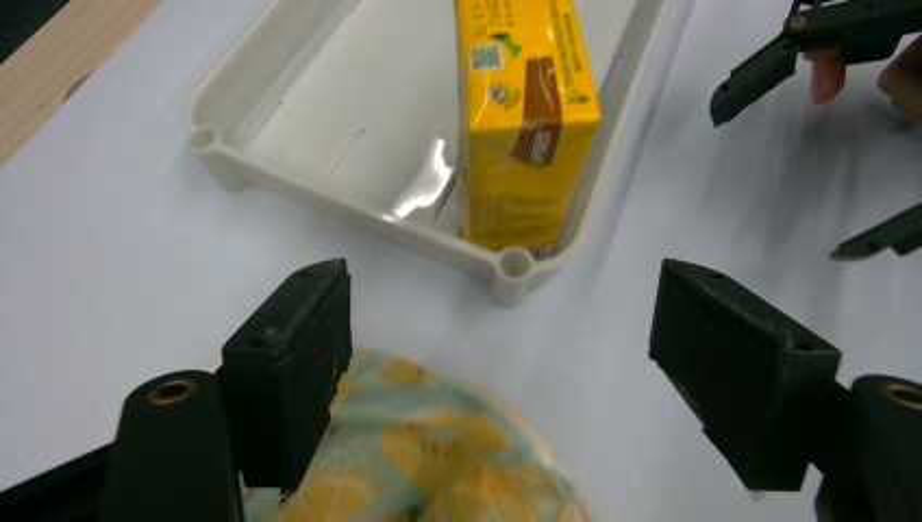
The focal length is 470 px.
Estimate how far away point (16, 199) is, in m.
0.256
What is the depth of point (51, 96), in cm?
31.3
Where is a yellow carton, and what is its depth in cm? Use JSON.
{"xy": [529, 103], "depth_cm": 14.6}
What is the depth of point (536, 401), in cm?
21.2
